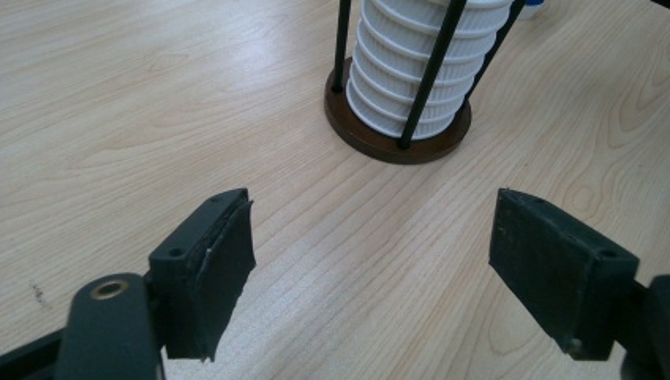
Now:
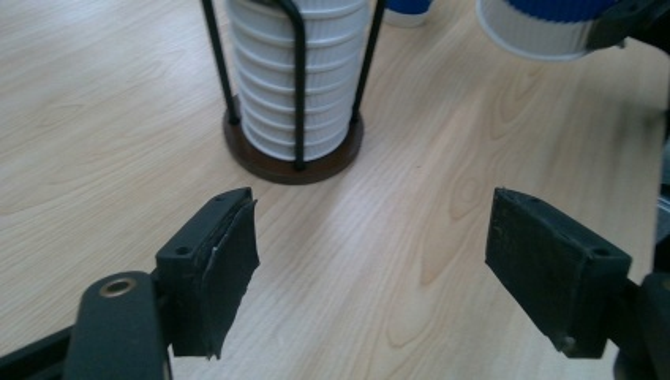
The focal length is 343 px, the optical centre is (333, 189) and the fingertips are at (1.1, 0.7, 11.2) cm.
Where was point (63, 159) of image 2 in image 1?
[168, 104]
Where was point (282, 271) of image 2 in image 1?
[376, 250]
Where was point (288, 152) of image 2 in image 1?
[394, 128]
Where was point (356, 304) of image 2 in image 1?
[455, 299]
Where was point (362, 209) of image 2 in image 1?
[464, 200]
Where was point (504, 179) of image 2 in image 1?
[623, 193]
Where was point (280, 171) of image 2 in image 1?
[383, 146]
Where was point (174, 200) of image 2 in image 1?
[270, 160]
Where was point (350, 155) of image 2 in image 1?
[454, 141]
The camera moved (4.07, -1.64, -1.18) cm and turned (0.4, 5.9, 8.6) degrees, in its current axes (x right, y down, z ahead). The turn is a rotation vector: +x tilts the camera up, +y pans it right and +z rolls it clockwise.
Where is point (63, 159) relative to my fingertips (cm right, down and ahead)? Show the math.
Match in image 1: (168, 104)
Lens distortion: small
Without the rotation = (168, 104) rotated by (-0.4, -5.9, -8.6) degrees = (111, 131)
Disparity in x = 111 - 63 = 48 px
Pixels from centre = 111 - 333 = -222 px
Depth = (focal length · move right - pixels from centre · move ahead) / disparity = (343 · 4.07 - (-222) · (-1.18)) / 48 = (1396.01 - 261.96) / 48 = 1134.05 / 48 = 23.6 cm
Right of the camera ≈ -18.7 cm
Down from the camera ≈ -2.1 cm
From the fingertips = (right, down, depth) - fingertips = (-18.7, -2.1, 23.6) - (1.1, 0.7, 11.2) = (-19.8, -2.8, 12.4) cm
Between the fingers? no
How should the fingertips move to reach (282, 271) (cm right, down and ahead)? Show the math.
Match in image 1: (376, 250)
Lens distortion: small
Without the rotation = (376, 250) rotated by (-0.4, -5.9, -8.6) degrees = (349, 247)
Disparity in x = 349 - 282 = 67 px
Pixels from centre = 349 - 333 = 16 px
Depth = (focal length · move right - pixels from centre · move ahead) / disparity = (343 · 4.07 - 16 · (-1.18)) / 67 = (1396.01 - (-18.88)) / 67 = 1414.89 / 67 = 21.1 cm
Right of the camera = (x - centre x) · depth / focal length = (282 - 333) · 21.1 / 343 = -3.1 cm
Down from the camera = (y - centre y) · depth / focal length = (271 - 189) · 21.1 / 343 = 5.0 cm
From the fingertips = (right, down, depth) - fingertips = (-3.1, 5.0, 21.1) - (1.1, 0.7, 11.2) = (-4.2, 4.3, 9.9) cm
Between the fingers? no
